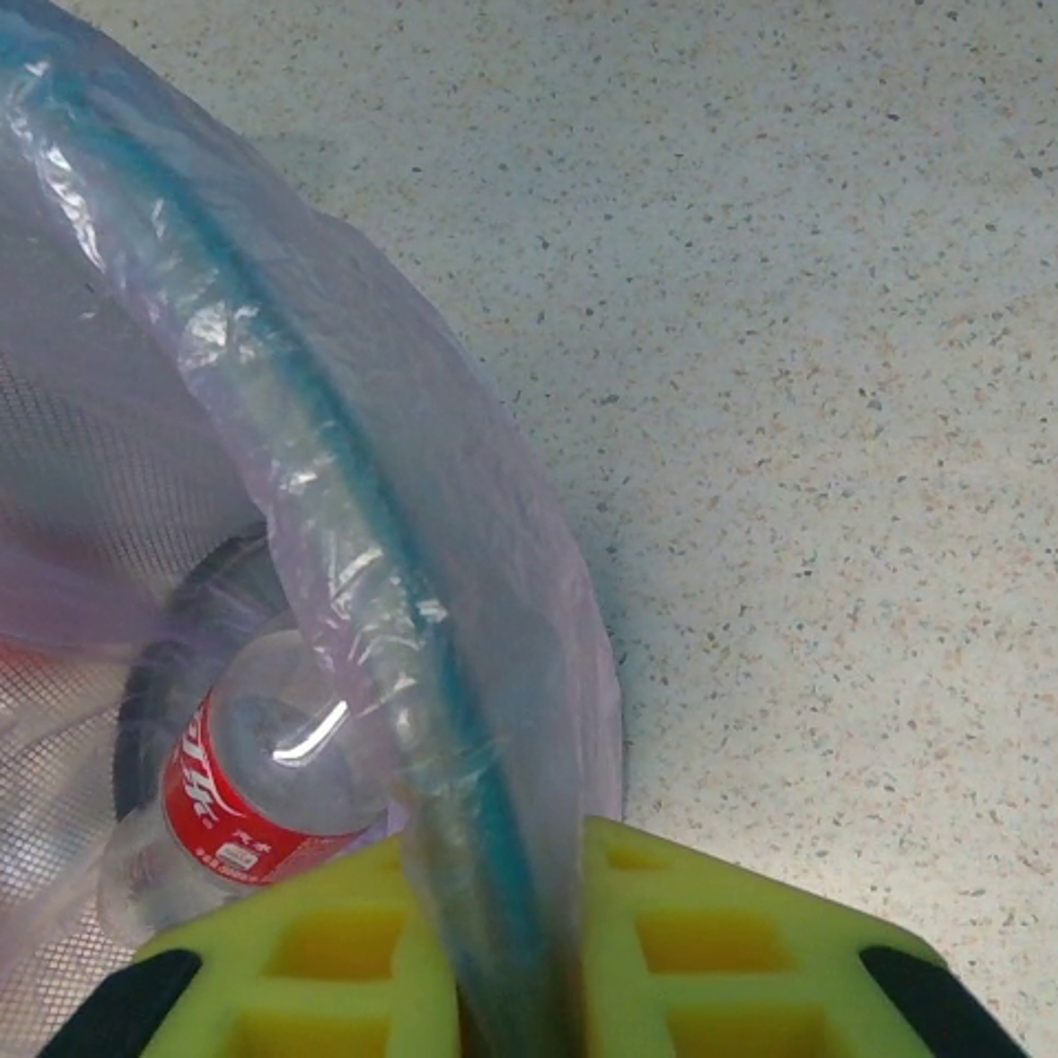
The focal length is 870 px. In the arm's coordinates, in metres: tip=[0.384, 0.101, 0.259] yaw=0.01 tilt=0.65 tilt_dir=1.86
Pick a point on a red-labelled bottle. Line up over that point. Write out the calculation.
Red-labelled bottle: at (245, 794)
Spot straight below the gripper: (657, 726)
Error right in the picture ~ -0.097 m
Error up in the picture ~ -0.010 m
Picture right, in the arm's axes = (cos(yaw), sin(yaw)) = (cos(0.01), sin(0.01)) = (1.000, 0.010)
Picture up, in the arm's axes = (-sin(yaw), cos(yaw)) = (-0.010, 1.000)
Move = error right * picture right + error up * picture up = -0.097 * (1.000, 0.010) + (-0.010) * (-0.010, 1.000) = (-0.097, -0.011) m
New position = tip + move = (0.384, 0.101) + (-0.097, -0.011) = (0.287, 0.090) m
Distance to move = sqrt((-0.097)**2 + (-0.011)**2) = 0.098 m
Already lined up (within 0.02 m)? 0.098 >= 0.02, so no
